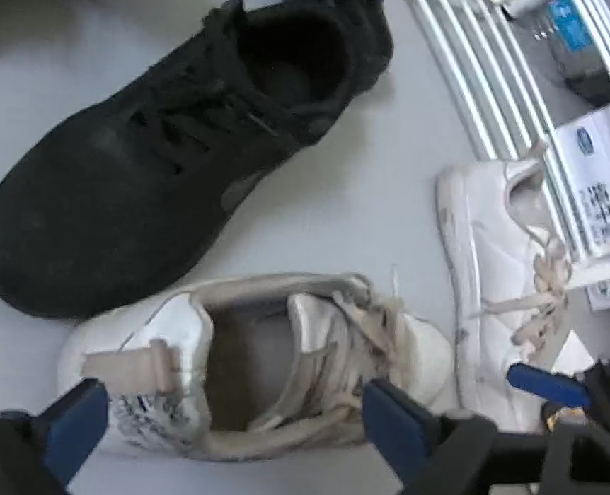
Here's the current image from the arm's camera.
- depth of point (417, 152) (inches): 21
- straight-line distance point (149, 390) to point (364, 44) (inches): 14
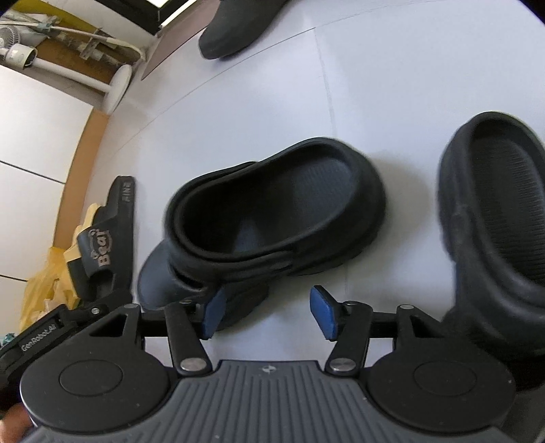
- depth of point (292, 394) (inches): 2
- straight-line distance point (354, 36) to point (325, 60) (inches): 2
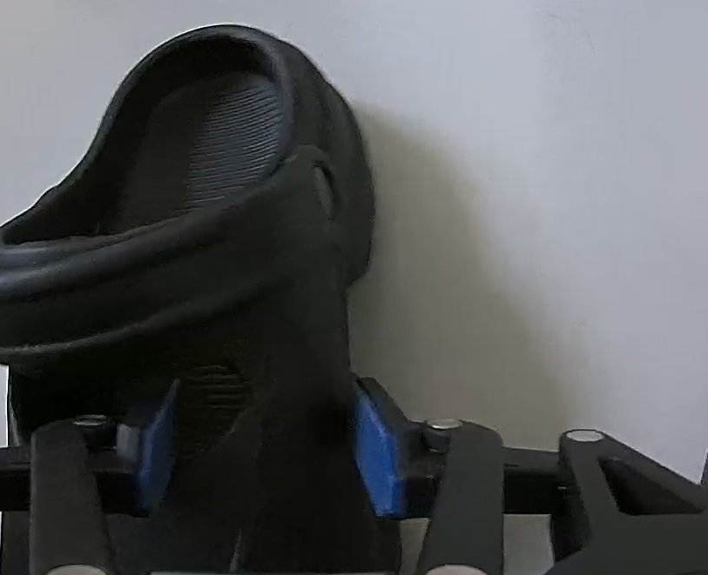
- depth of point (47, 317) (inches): 5
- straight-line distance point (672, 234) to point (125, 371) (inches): 7
